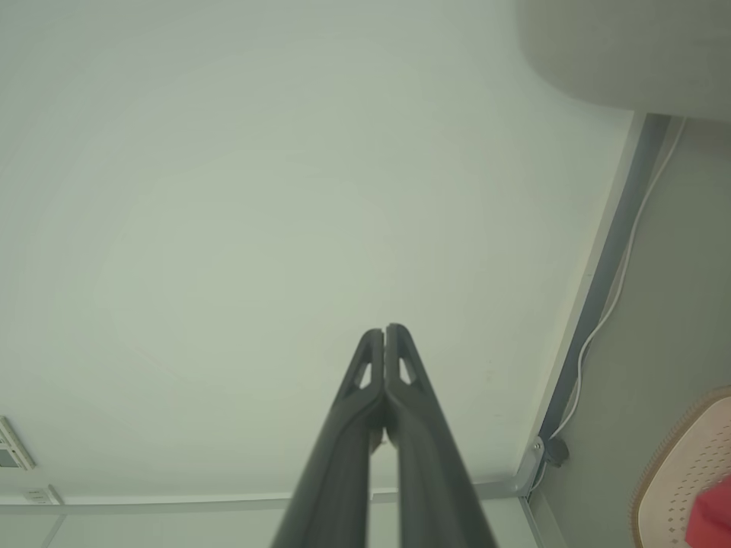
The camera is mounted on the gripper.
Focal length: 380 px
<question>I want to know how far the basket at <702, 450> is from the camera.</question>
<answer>Roughly 37 cm.</answer>
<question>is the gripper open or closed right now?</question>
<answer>the gripper is closed, with its fingertips together.</answer>
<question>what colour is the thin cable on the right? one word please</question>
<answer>white</answer>
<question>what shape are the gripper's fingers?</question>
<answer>long and tapered to a tip</answer>
